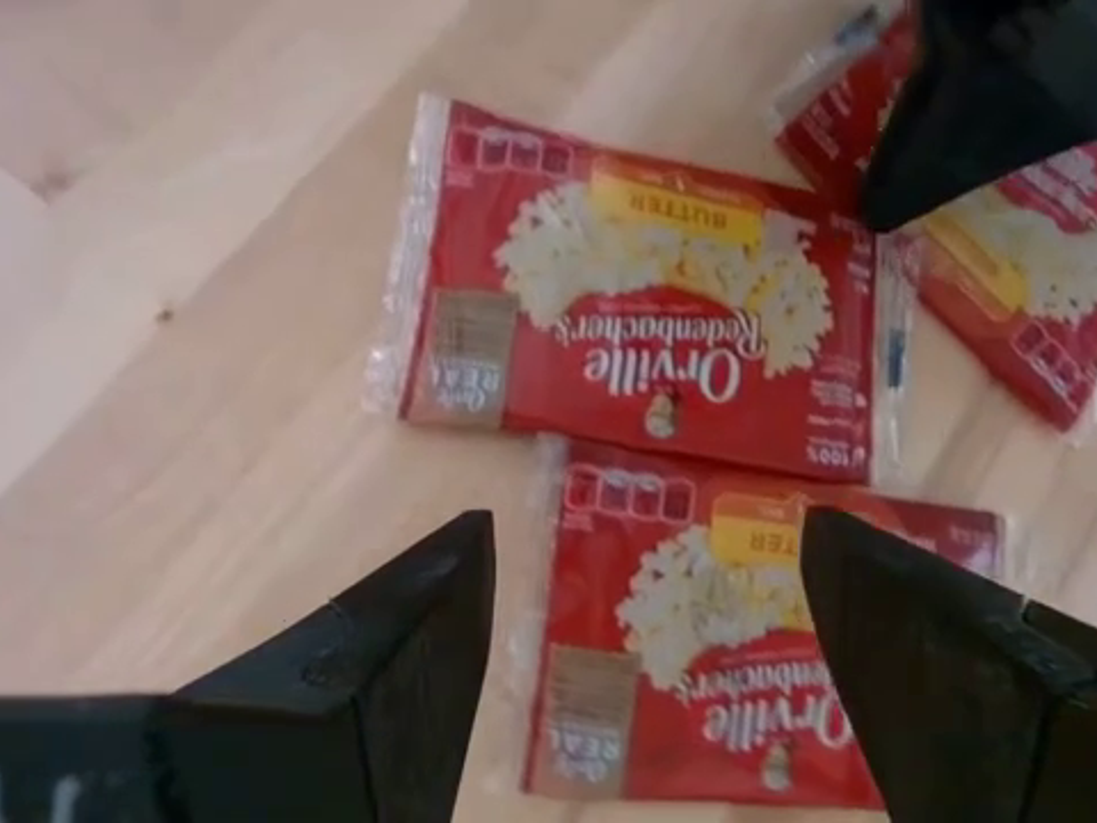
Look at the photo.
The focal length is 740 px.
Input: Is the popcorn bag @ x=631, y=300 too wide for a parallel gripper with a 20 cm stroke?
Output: No.
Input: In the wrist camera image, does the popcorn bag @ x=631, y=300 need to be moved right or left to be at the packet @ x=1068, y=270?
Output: Right.
